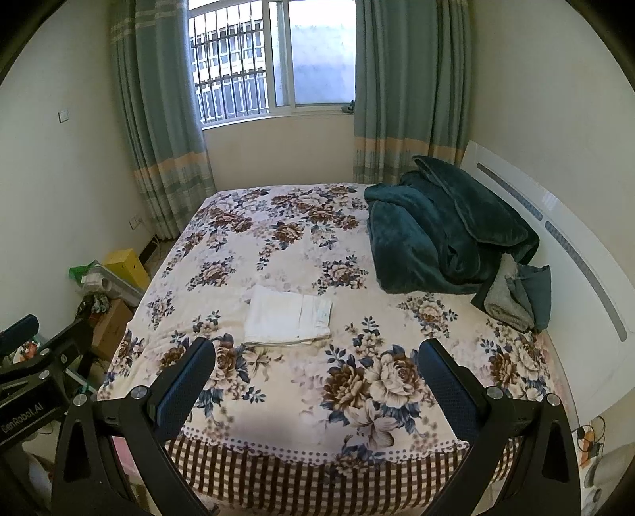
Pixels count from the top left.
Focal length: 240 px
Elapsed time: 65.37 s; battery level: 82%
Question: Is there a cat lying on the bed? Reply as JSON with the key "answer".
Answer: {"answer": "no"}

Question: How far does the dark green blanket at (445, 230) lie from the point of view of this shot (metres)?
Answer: 0.881

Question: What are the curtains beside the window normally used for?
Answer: They are normally used to block light and give privacy.

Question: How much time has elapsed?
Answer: The elapsed time is 65.37 s.

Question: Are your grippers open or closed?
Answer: Both are open.

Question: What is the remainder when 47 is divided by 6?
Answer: The remainder is 5.

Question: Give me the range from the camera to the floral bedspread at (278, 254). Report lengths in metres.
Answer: 1.103

